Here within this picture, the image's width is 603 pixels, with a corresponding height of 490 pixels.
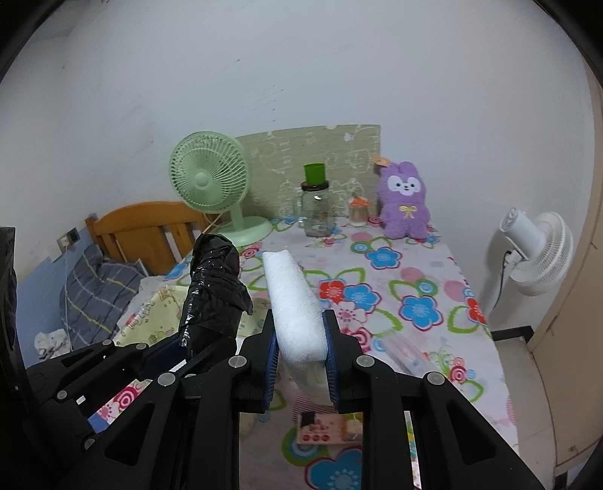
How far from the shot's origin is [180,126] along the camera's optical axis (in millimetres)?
635

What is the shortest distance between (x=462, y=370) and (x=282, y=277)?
30.8 centimetres

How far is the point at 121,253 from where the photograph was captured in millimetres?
1020

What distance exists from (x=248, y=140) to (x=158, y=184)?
429mm

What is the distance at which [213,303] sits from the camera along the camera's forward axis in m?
0.136

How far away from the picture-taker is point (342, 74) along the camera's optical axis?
0.485 metres

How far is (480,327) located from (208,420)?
41.5 cm

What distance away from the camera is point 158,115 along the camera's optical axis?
613mm

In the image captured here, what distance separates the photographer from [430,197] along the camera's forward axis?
625 millimetres

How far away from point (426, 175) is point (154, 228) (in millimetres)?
1052

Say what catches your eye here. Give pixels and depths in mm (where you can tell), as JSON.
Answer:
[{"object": "purple plush rabbit", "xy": [403, 201], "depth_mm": 535}, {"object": "white foam roll", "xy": [292, 297], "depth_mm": 108}, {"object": "small jar", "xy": [358, 211], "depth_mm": 618}, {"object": "white floor fan", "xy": [534, 252]}, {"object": "flowered tablecloth", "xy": [407, 286], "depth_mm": 411}, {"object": "green desk fan", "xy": [211, 181], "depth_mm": 489}]

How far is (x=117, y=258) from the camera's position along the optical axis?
1.034m

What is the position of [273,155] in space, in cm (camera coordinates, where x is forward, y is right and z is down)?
(65.9, -8.1, -31.3)

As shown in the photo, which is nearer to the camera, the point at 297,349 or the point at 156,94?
the point at 297,349

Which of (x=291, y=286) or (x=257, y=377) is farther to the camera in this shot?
(x=291, y=286)

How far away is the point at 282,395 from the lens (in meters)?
0.266

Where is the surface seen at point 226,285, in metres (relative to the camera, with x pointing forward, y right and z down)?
(0.147, -0.048, 0.018)
